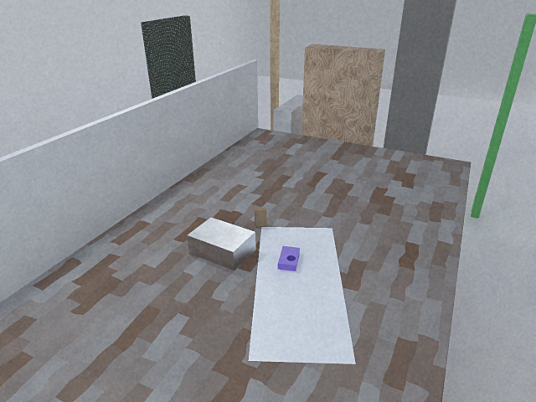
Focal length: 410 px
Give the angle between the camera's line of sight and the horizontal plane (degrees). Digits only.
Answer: 30
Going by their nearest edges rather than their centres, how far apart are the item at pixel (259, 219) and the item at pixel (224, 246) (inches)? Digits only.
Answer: 4
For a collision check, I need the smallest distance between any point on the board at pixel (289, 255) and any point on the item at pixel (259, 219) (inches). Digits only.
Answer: 5
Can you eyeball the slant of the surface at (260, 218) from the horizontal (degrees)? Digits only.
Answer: 90
